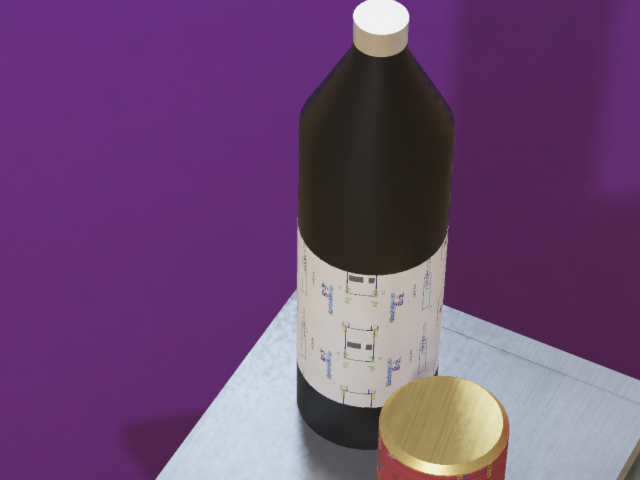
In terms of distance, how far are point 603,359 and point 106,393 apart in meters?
0.478

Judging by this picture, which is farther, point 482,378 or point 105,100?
point 105,100

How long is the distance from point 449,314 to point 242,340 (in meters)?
0.616

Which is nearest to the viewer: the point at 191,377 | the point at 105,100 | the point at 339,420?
the point at 339,420

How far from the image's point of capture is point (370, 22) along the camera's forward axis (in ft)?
4.371

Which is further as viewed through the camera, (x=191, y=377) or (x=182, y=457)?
(x=191, y=377)

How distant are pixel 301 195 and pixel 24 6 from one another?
0.533 metres

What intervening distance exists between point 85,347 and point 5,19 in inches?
15.07

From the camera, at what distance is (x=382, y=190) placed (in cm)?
136.8

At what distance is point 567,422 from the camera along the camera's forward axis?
5.065 ft

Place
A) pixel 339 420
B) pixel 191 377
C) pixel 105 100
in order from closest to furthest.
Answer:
pixel 339 420
pixel 105 100
pixel 191 377

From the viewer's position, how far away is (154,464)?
7.524ft

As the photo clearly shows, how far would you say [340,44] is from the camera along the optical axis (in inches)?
77.99

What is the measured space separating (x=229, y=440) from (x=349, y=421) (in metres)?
0.078

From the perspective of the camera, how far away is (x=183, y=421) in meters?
2.260

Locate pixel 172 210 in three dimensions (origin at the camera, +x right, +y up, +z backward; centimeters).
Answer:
(-12.3, 2.5, -206.7)

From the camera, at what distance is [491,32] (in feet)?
6.597

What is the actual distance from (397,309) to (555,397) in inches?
6.61

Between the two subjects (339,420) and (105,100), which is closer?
(339,420)

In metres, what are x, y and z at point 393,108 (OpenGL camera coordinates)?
(0.040, 0.072, -1.350)

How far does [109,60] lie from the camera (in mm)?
1935

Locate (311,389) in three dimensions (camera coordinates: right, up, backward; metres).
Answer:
(-0.005, -0.091, -1.512)

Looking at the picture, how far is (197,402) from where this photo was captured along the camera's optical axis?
88.43 inches
